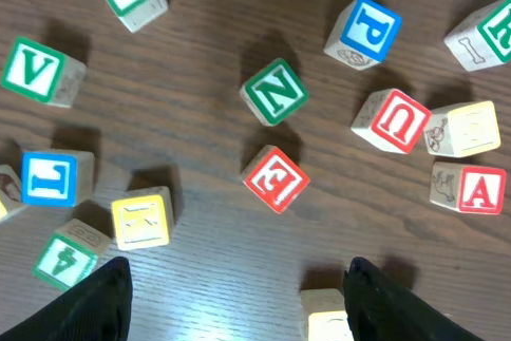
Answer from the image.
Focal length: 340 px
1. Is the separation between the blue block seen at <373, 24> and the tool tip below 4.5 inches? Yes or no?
No.
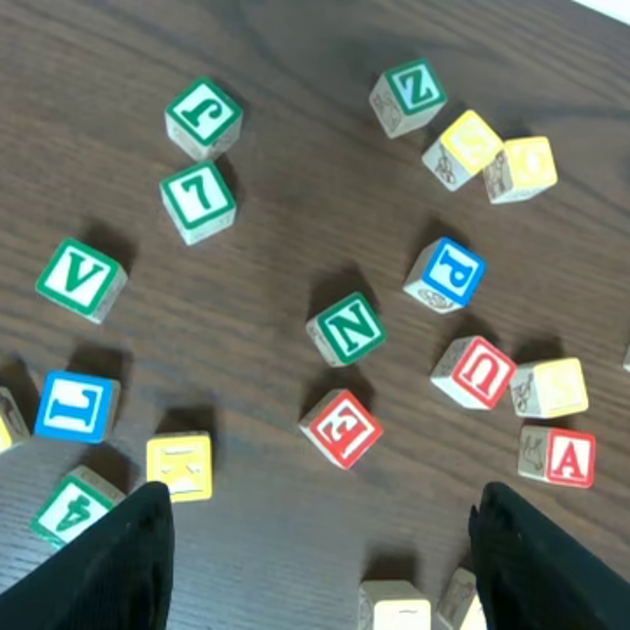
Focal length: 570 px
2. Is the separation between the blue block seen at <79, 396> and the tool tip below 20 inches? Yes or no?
Yes.
